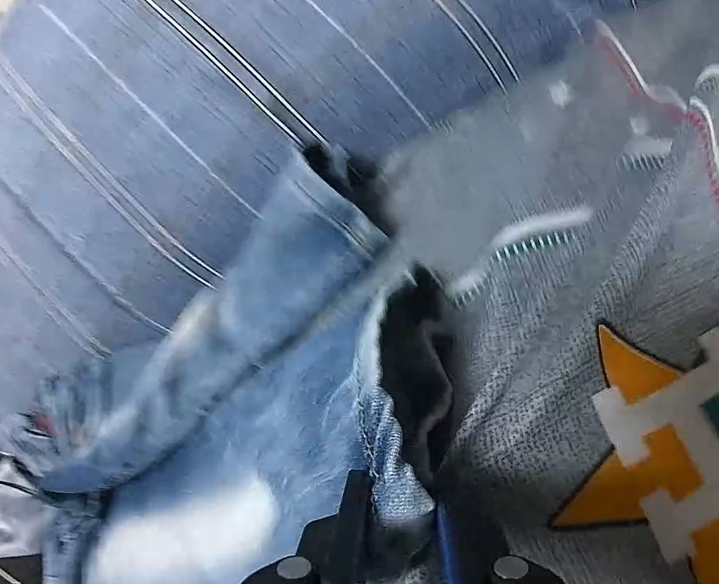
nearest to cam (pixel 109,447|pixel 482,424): pixel 482,424
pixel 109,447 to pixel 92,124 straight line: 28 centimetres
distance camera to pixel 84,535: 33 centimetres
